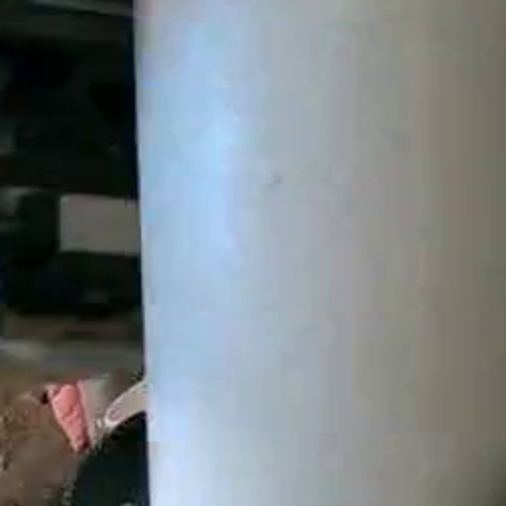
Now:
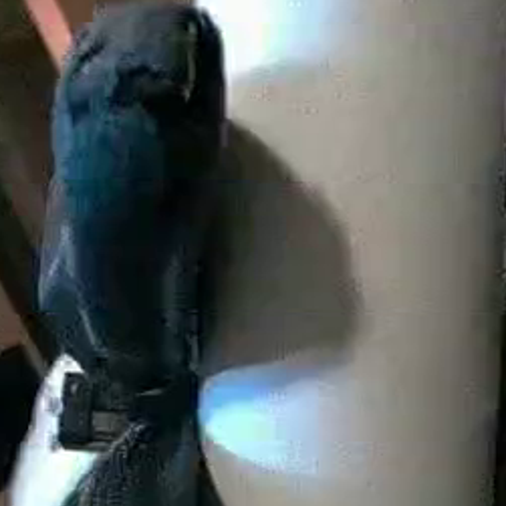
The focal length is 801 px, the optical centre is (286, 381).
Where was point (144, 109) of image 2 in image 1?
moved
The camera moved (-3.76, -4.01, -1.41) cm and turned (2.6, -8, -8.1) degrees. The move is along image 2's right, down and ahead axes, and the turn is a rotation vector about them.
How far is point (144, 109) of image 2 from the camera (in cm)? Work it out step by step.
In image 1: it moved, so can't triangulate
Depth by eye ≈ 6.7 cm
